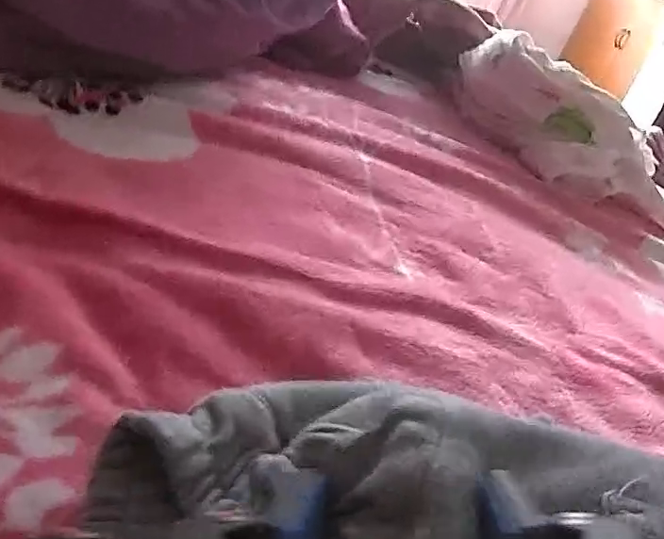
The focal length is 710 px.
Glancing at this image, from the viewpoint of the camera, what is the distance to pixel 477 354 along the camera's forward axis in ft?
0.99

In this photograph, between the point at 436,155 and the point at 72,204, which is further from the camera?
the point at 436,155

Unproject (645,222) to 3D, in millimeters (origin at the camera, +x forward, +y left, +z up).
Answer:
(656, -314, 51)

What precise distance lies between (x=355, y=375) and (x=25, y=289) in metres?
0.12

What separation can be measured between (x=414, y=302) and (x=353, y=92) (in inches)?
14.02

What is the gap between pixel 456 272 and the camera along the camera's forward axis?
14.95 inches

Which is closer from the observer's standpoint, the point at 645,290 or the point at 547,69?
the point at 645,290

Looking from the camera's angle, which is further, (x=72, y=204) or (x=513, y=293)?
(x=513, y=293)

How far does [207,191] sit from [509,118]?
0.40m

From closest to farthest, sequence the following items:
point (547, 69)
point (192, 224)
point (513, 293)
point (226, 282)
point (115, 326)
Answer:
point (115, 326)
point (226, 282)
point (192, 224)
point (513, 293)
point (547, 69)

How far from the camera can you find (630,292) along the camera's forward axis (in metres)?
0.48

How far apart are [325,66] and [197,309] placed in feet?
1.47

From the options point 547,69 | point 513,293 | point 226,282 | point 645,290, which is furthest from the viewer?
point 547,69

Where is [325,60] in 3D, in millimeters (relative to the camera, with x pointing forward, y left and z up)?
(648, 8, 199)

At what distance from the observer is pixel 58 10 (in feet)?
1.24

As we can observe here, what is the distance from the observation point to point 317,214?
1.260ft

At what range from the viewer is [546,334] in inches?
13.75

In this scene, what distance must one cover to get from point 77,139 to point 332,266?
0.16m

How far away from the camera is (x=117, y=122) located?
400 millimetres

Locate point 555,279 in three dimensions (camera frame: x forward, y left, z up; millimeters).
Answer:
(426, -140, -5)

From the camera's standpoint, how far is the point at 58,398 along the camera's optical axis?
0.19m

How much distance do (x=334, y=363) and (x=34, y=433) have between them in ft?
0.37

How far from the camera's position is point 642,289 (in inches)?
19.60
